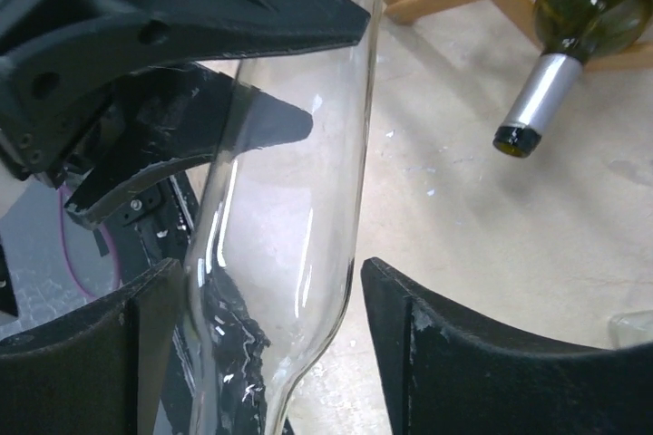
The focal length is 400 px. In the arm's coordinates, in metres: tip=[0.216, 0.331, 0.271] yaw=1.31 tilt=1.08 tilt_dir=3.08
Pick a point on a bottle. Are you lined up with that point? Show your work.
Bottle: pixel (587, 29)
Going straight down, the gripper lands at: (271, 264)
Offset right in the picture ≈ 0.165 m
Offset up in the picture ≈ 0.160 m
Picture right, in the arm's axes = (cos(yaw), sin(yaw)) = (cos(1.31), sin(1.31)) = (0.258, 0.966)
Picture up, in the arm's axes = (-sin(yaw), cos(yaw)) = (-0.966, 0.258)
Move = offset right × picture right + offset up × picture up = 0.165 × (0.258, 0.966) + 0.160 × (-0.966, 0.258) = (-0.112, 0.201) m
Goal = tip + move = (0.216, 0.331) + (-0.112, 0.201) = (0.104, 0.532) m
Distance to move = √((-0.112)² + 0.201²) = 0.230 m
Lined up (within 0.02 m)? 0.230 ≥ 0.02, so no
